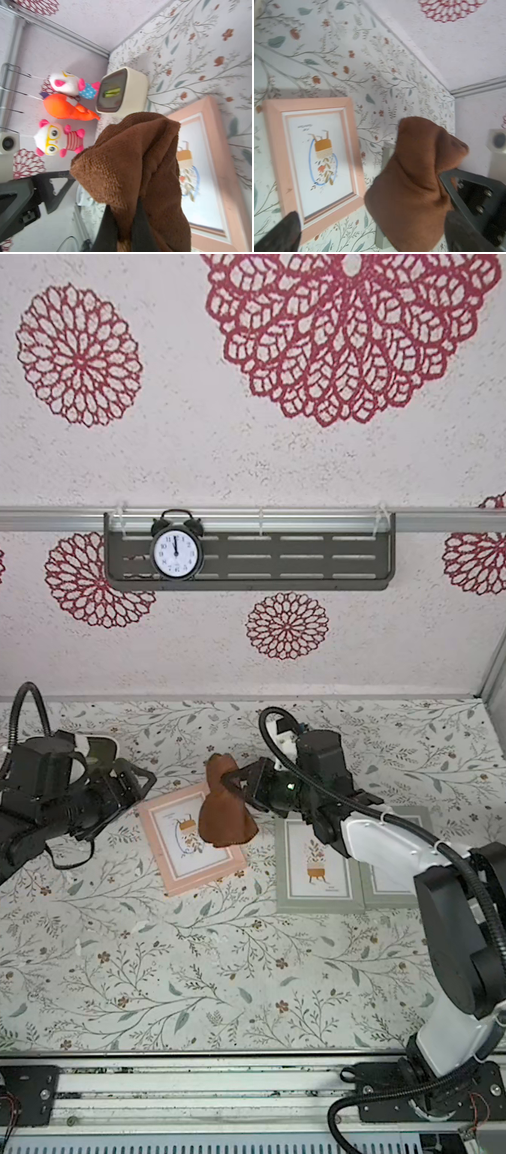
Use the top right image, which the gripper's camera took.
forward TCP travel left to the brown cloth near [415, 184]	78 mm
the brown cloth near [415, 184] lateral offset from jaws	Right: 44 mm
